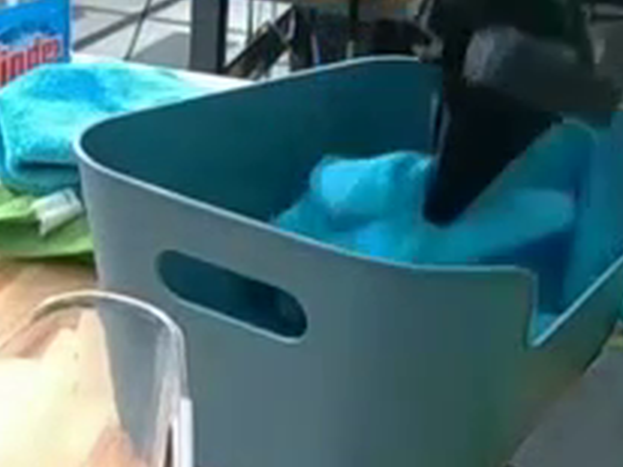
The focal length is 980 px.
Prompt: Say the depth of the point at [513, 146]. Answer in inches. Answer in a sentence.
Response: The distance between the lens and the point at [513, 146] is 15.5 inches.

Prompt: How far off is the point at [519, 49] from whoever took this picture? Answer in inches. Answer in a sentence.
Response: The depth of the point at [519, 49] is 14.1 inches.

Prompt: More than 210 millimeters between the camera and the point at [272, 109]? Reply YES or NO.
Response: YES.

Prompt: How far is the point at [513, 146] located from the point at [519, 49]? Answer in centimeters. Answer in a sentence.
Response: The point at [519, 49] lies at a distance from the point at [513, 146] of about 4.9 centimeters.

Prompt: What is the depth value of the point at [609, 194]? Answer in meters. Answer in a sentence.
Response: The point at [609, 194] sits 0.519 meters from the camera.

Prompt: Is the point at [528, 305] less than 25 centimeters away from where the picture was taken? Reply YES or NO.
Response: NO.

